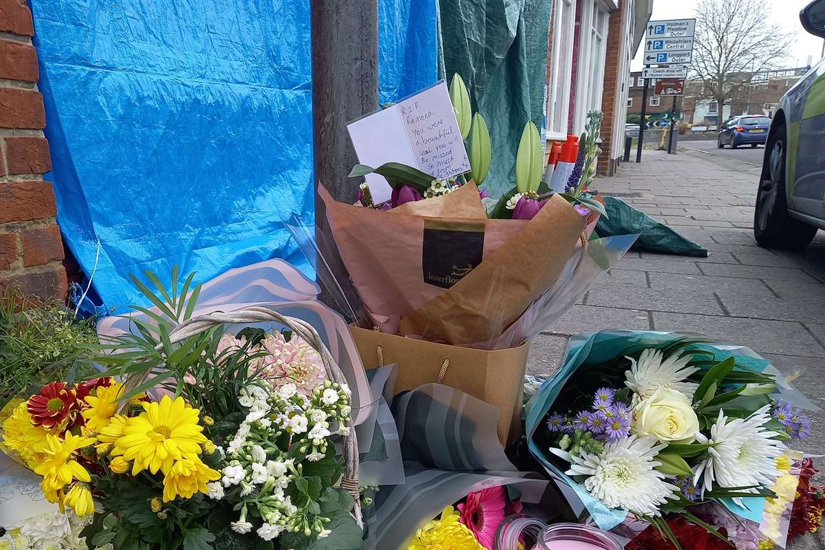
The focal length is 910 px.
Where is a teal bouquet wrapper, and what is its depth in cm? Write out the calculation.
Position in the image: (607, 353)
Endpoints: (527, 443), (749, 349)
Size in pixels = √((749 − 527)² + (443 − 349)²) = 241 px
Actual size ≈ 27.5 cm
Depth = focal length × actual size ÷ size in pixels = 910 × 27.5 ÷ 241 = 103.8 cm
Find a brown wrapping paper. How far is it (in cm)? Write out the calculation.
Position in the image: (502, 280)
Endpoints: (423, 338), (582, 215)
Size in pixels = √((582 − 423)² + (338 − 215)²) = 201 px
Actual size ≈ 20.7 cm
Depth = focal length × actual size ÷ size in pixels = 910 × 20.7 ÷ 201 = 93.7 cm
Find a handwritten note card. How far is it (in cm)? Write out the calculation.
Position in the image: (412, 137)
Endpoints: (355, 152), (456, 125)
Size in pixels = √((456 − 355)² + (152 − 125)²) = 105 px
Actual size ≈ 12.1 cm
Depth = focal length × actual size ÷ size in pixels = 910 × 12.1 ÷ 105 = 104.9 cm
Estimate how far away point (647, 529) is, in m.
0.994
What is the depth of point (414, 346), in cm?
102.7
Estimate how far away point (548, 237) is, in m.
0.900
